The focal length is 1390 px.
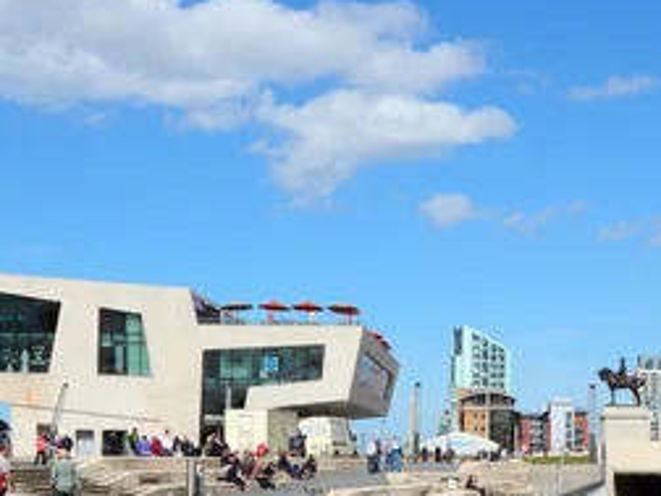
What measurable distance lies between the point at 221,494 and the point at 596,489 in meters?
14.0

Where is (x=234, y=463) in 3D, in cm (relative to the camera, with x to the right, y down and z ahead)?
(-333, 756, 4918)

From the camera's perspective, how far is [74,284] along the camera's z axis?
256ft

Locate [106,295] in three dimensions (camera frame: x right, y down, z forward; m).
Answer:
(-12.28, 2.65, 78.62)

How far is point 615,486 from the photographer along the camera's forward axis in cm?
6831

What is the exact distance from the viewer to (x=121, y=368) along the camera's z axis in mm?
79053

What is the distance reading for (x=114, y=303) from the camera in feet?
258

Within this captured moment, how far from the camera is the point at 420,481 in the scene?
4407 centimetres

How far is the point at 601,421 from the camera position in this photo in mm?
63807

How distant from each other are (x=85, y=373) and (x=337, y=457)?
578 inches

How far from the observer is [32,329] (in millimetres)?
77469

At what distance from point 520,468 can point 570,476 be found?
17.6 feet

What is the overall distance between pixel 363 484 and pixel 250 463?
430cm

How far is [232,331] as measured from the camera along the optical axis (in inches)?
3155

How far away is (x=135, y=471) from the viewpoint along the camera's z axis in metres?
46.7

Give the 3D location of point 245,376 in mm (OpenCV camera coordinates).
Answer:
(-4844, 7409, 80634)

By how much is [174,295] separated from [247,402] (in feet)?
24.3
